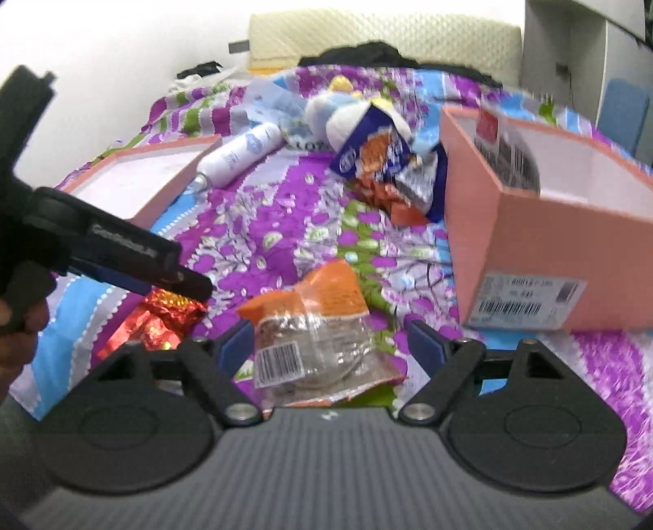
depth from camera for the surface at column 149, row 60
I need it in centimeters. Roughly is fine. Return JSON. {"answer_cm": 132}
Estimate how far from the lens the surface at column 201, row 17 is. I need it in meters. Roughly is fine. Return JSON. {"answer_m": 1.61}
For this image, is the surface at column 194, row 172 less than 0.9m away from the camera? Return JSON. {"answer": true}
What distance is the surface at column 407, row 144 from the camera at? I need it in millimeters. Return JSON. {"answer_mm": 395}
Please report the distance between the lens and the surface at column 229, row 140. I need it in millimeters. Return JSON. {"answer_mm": 637}
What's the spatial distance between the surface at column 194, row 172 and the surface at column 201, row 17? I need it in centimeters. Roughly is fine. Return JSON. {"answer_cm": 213}
